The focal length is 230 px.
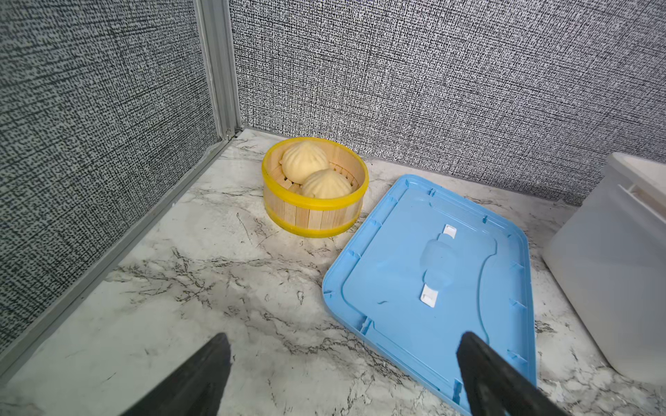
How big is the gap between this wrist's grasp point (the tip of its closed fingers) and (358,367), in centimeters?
17.2

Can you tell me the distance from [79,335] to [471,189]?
62.7cm

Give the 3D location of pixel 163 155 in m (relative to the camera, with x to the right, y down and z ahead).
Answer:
(-0.305, -0.093, 0.393)

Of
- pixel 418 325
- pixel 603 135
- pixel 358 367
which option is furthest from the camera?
pixel 603 135

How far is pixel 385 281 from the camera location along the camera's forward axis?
0.305 meters

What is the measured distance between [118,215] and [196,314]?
0.213m

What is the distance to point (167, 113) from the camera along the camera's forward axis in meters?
0.385

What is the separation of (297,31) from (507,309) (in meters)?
0.556

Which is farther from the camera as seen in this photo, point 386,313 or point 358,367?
point 386,313

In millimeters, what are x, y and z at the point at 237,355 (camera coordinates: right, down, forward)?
(-103, 128, 224)

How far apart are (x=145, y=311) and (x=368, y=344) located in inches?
9.17

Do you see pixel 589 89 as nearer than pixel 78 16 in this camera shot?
No

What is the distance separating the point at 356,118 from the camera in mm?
532

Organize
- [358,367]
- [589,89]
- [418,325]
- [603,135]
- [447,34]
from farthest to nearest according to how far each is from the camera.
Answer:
[603,135], [589,89], [447,34], [418,325], [358,367]

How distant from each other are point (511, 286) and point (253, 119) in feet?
1.941

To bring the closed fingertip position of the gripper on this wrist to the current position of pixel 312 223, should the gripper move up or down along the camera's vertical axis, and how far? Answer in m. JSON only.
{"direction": "up", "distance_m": 0.038}

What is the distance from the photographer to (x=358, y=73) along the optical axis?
1.567 feet

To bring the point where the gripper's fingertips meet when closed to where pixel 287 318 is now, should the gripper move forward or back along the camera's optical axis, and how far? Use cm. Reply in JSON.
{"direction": "forward", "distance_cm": 16.2}

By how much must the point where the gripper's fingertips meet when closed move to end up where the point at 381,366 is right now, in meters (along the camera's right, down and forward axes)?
(0.040, 0.097, 0.147)

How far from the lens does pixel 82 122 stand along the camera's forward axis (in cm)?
26.7

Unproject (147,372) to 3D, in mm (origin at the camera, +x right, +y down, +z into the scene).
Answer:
(-172, 131, 203)

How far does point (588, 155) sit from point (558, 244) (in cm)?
31.5

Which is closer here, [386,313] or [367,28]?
[386,313]

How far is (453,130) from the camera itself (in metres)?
0.527

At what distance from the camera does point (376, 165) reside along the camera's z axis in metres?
0.509

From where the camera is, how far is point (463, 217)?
0.431 m

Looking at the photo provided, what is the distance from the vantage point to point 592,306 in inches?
12.16
